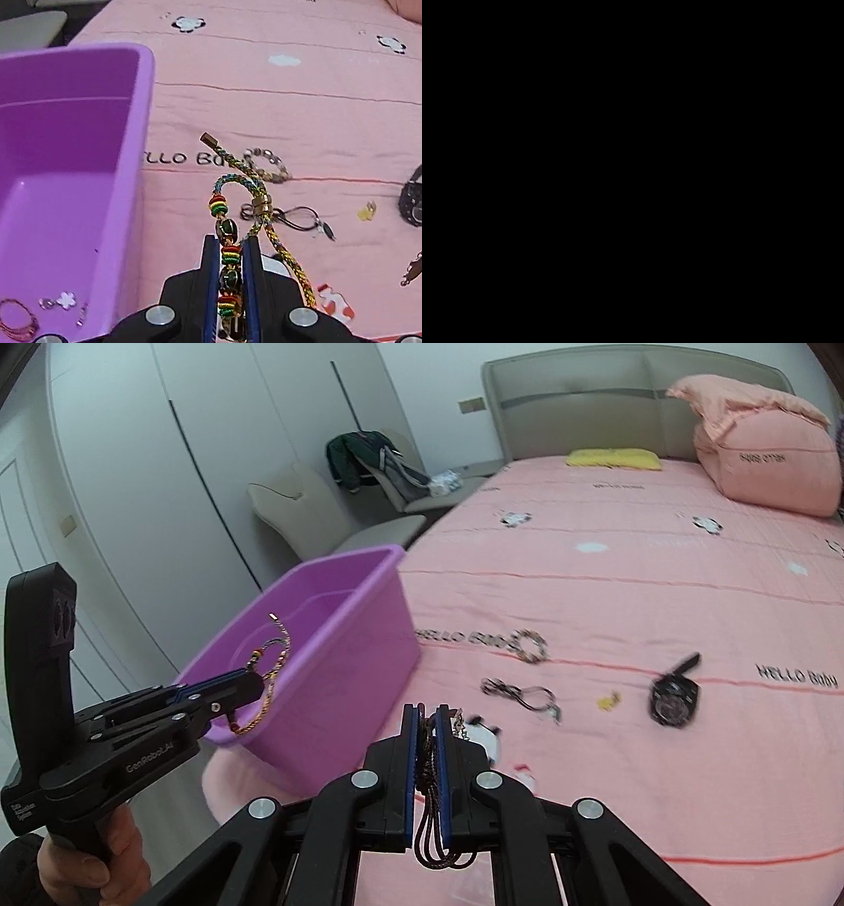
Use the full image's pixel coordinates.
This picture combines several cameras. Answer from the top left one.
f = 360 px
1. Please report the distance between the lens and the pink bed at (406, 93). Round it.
69 centimetres
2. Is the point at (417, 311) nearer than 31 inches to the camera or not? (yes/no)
yes
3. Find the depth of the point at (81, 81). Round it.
40 centimetres
